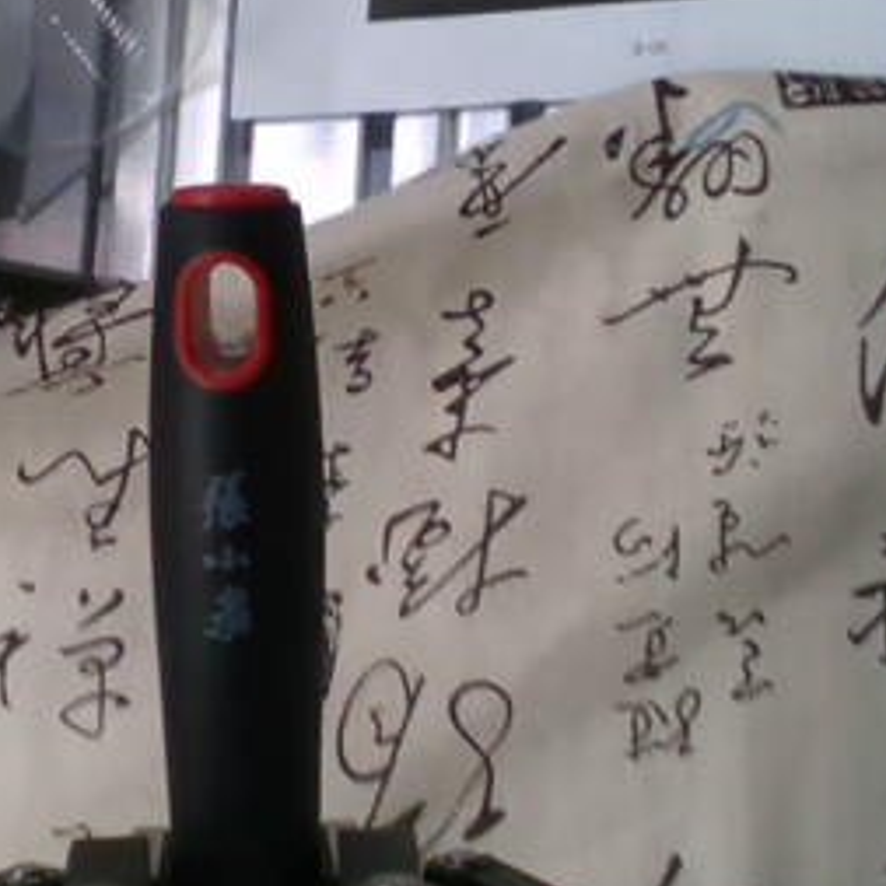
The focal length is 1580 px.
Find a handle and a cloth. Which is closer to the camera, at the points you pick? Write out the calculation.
Handle: at (232, 397), depth ~ 14.9 cm
Cloth: at (856, 376), depth ~ 37.5 cm
Depths: 14.9 < 37.5
Closer: handle
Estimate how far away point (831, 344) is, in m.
0.379
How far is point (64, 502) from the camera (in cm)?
42.6
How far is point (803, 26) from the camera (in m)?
0.401
